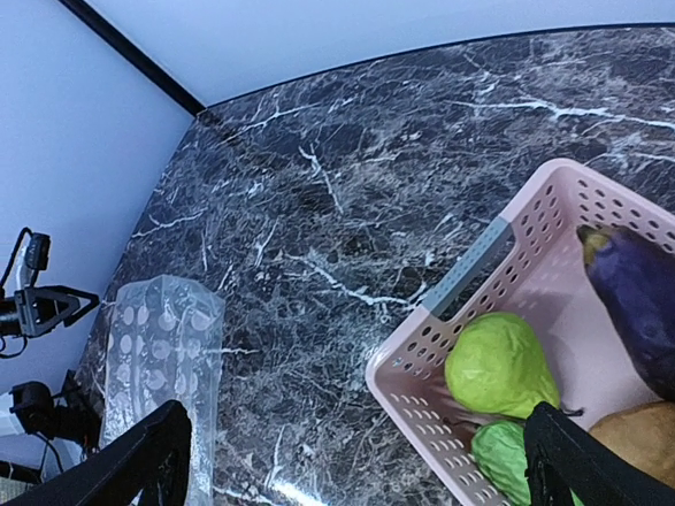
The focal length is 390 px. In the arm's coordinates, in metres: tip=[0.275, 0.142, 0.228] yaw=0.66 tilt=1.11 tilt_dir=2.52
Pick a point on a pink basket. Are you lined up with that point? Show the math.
Pink basket: at (541, 284)
Going straight down, the gripper lands at: (497, 439)
Gap right in the image ≈ 0.046 m
Gap up in the image ≈ 0.118 m
Image right, in the arm's axes = (cos(yaw), sin(yaw)) = (cos(0.66), sin(0.66)) = (0.790, 0.613)
Image up, in the arm's axes = (-sin(yaw), cos(yaw)) = (-0.613, 0.790)
Move = gap right · image right + gap up · image up = 0.046 · (0.790, 0.613) + 0.118 · (-0.613, 0.790) = (-0.036, 0.121) m
New position = tip + move = (0.275, 0.142) + (-0.036, 0.121) = (0.239, 0.263) m
Distance to move = √((-0.036)² + 0.121²) = 0.126 m
Lined up (within 0.02 m)? 0.126 ≥ 0.02, so no
